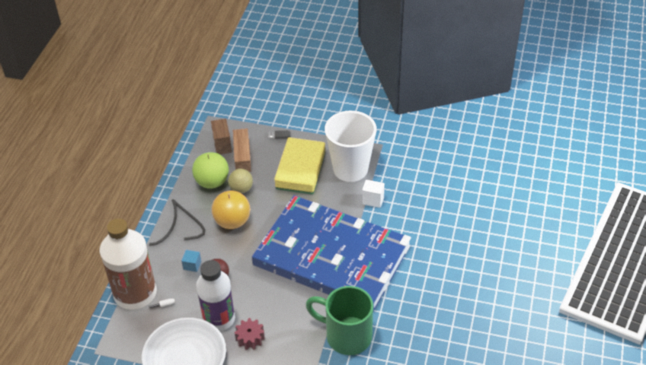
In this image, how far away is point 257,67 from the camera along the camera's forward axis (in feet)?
6.399

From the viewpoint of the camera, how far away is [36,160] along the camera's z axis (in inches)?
113.86

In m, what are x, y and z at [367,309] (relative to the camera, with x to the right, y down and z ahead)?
(0.068, 0.194, 1.492)

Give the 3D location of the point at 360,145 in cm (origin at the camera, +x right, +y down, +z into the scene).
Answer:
(6.4, -6.2, 165.3)

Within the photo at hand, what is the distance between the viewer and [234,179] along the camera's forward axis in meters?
1.693

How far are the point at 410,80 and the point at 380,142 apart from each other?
0.417 feet

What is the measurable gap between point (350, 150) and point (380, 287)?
250mm

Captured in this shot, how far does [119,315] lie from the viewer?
5.085ft

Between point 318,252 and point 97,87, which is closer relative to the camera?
point 318,252

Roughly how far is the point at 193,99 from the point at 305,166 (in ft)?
4.596

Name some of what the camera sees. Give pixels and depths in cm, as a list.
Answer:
- book [330,249]: 160.4 cm
- mug [346,311]: 152.4 cm

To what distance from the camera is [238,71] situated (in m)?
1.944

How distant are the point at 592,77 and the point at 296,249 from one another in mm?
721

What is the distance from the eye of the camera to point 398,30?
171.2cm

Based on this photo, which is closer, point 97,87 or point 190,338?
point 190,338

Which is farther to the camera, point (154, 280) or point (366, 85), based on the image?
point (366, 85)

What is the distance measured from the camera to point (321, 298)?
1477 mm

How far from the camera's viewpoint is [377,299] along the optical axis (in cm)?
155.3
